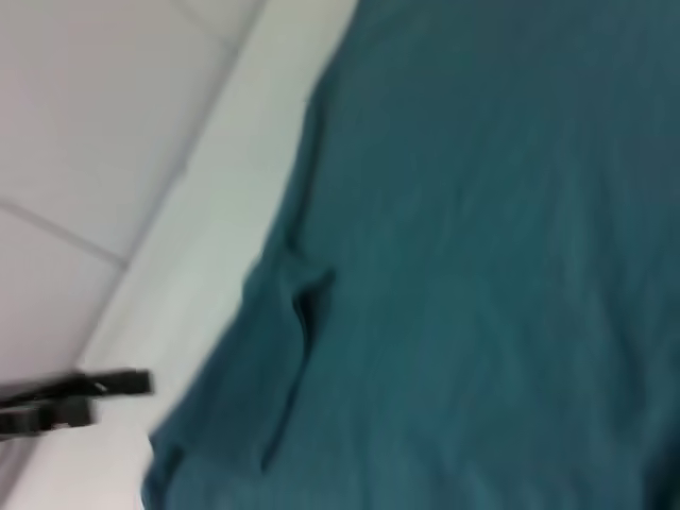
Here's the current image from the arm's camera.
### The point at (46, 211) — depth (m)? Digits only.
0.843

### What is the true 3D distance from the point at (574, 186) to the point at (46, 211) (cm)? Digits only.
69.3

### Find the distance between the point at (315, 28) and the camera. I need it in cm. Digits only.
84.1

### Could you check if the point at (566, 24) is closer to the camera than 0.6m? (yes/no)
Yes

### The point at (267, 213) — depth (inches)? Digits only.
26.8

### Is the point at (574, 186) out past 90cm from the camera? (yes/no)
No

